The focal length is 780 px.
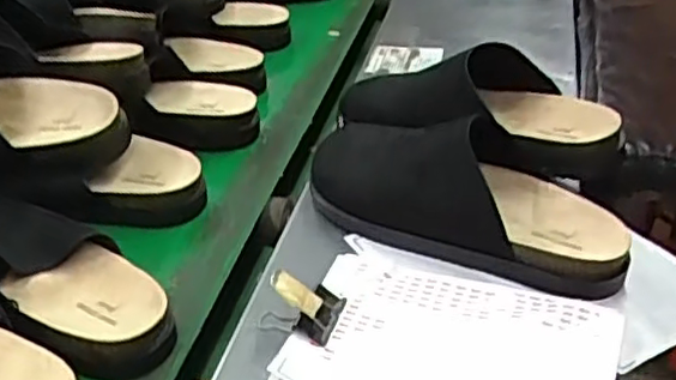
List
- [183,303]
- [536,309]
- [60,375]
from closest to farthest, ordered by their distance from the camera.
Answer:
[60,375] < [536,309] < [183,303]

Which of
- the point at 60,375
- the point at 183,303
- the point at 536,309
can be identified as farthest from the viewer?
the point at 183,303

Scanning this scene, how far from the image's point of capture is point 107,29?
2.782 ft

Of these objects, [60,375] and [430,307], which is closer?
[60,375]

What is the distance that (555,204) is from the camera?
2.051 ft

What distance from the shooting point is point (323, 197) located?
677mm

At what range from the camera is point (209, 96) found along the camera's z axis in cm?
83.4

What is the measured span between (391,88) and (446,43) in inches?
8.24

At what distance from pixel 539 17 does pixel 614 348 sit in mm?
635

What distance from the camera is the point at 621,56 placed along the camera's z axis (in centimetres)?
88.2

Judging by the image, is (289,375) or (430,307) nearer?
(289,375)

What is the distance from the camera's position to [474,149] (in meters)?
0.64

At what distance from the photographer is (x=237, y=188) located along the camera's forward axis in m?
0.76

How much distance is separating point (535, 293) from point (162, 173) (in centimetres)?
34.6

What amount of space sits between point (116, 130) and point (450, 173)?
0.30m

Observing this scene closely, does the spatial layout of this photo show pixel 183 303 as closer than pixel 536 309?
No

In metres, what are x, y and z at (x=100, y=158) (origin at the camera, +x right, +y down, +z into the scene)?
(-0.214, -0.027, 0.707)

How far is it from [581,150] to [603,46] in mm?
286

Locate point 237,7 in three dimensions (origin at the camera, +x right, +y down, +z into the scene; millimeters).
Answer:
(-128, -231, 1024)

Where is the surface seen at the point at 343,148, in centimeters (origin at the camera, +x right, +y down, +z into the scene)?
(0.5, -3.5, 66.7)

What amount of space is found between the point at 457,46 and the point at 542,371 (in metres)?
0.57

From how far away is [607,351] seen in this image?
522mm

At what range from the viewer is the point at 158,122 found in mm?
781
